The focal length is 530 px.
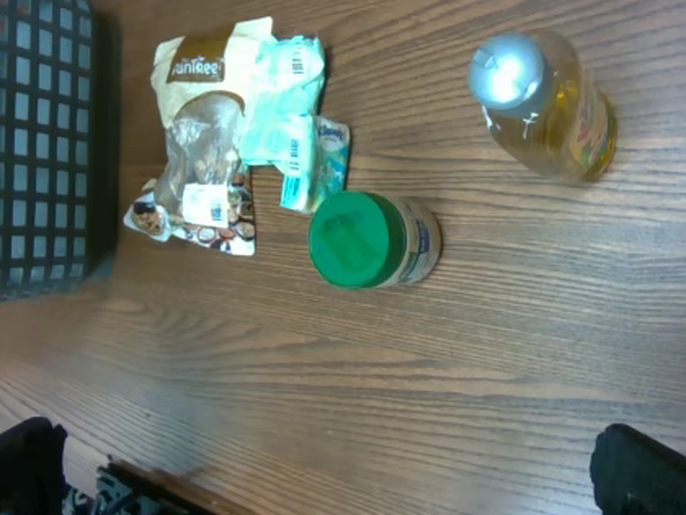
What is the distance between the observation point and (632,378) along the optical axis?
1.089 feet

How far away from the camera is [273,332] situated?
19.78 inches

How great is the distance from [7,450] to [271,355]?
1.407ft

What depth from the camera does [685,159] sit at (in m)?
0.316

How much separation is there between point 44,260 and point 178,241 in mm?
143

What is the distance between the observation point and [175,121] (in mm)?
520

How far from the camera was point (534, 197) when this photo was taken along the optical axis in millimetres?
366

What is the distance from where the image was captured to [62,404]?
0.718 m

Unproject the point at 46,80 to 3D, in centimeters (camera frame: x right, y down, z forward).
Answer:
(-31.4, -18.7, 55.5)

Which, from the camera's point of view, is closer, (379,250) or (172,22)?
(379,250)

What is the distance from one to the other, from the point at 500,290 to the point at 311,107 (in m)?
0.222

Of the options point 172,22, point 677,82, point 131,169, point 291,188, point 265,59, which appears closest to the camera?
point 677,82

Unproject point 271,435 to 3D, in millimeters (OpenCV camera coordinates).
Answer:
(-68, 169, 504)

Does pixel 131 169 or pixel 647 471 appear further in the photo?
pixel 131 169

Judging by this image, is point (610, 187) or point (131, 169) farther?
point (131, 169)

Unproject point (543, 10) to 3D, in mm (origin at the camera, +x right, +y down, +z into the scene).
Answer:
(138, -170, 361)

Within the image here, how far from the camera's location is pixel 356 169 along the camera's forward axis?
0.448m

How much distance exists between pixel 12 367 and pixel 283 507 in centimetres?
55.2

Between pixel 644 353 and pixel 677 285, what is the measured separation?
0.047 m

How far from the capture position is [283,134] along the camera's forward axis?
0.445m

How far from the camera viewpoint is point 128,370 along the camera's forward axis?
0.633 meters

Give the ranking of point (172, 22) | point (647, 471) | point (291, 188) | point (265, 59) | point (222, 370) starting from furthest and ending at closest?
point (172, 22) → point (222, 370) → point (265, 59) → point (291, 188) → point (647, 471)

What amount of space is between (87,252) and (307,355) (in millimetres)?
309
